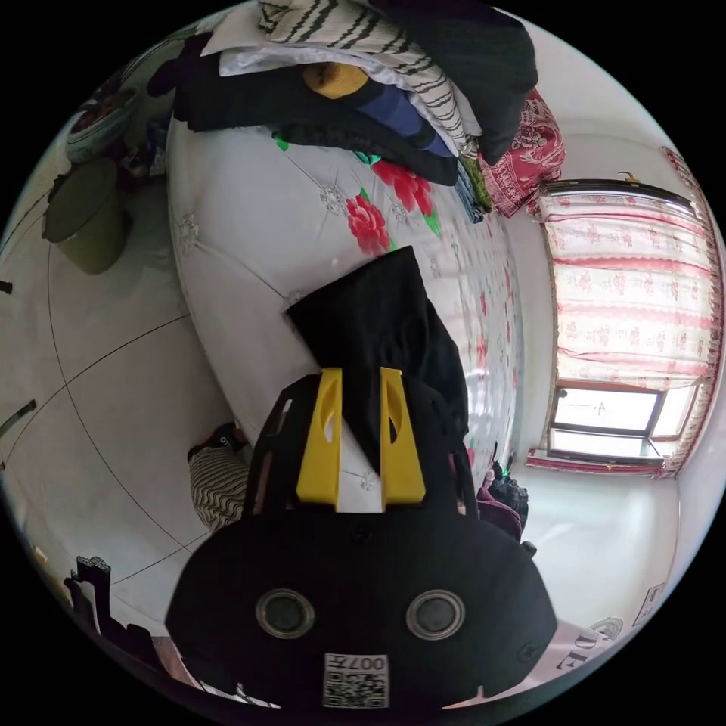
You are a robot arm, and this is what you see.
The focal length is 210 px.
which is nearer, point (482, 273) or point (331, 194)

point (331, 194)

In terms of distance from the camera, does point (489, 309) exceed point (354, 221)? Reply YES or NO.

YES.

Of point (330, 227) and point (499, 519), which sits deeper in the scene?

point (499, 519)

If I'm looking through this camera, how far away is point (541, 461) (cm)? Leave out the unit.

157.4

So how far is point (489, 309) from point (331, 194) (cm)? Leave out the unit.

64.8

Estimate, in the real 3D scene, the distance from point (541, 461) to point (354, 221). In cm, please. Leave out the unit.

249.4

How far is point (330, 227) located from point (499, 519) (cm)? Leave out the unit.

98.9

